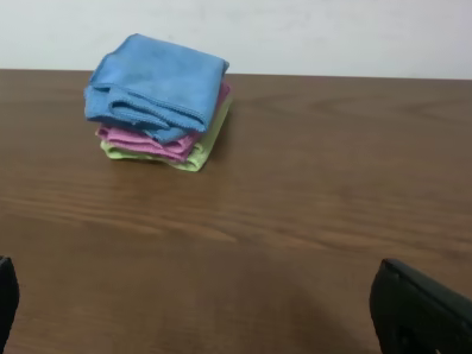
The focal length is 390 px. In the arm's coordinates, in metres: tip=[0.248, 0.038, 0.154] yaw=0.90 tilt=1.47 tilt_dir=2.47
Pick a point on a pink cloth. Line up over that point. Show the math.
Pink cloth: pixel (133, 140)
Where the gripper would land: below the image
Gap right in the image: about -0.062 m
Gap up in the image: about 0.270 m
Image right, in the arm's axes = (cos(yaw), sin(yaw)) = (cos(0.90), sin(0.90)) = (0.622, 0.783)
Image up, in the arm's axes = (-sin(yaw), cos(yaw)) = (-0.783, 0.622)
Move = gap right * image right + gap up * image up = -0.062 * (0.622, 0.783) + 0.270 * (-0.783, 0.622) = (-0.250, 0.119) m
Goal = tip + move = (0.248, 0.038) + (-0.250, 0.119) = (-0.002, 0.157) m
Distance to move = sqrt((-0.250)^2 + 0.119^2) = 0.277 m
Lined up before the move (within 0.02 m)? 0.277 >= 0.02, so no
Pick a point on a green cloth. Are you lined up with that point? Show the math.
Green cloth: pixel (194, 163)
Where the gripper would land: below the image
Gap right in the image: about -0.002 m
Gap up in the image: about 0.266 m
Image right, in the arm's axes = (cos(yaw), sin(yaw)) = (cos(0.90), sin(0.90)) = (0.622, 0.783)
Image up, in the arm's axes = (-sin(yaw), cos(yaw)) = (-0.783, 0.622)
Move = gap right * image right + gap up * image up = -0.002 * (0.622, 0.783) + 0.266 * (-0.783, 0.622) = (-0.210, 0.164) m
Goal = tip + move = (0.248, 0.038) + (-0.210, 0.164) = (0.038, 0.202) m
Distance to move = sqrt((-0.210)^2 + 0.164^2) = 0.266 m
Lined up (within 0.02 m)? 0.266 >= 0.02, so no
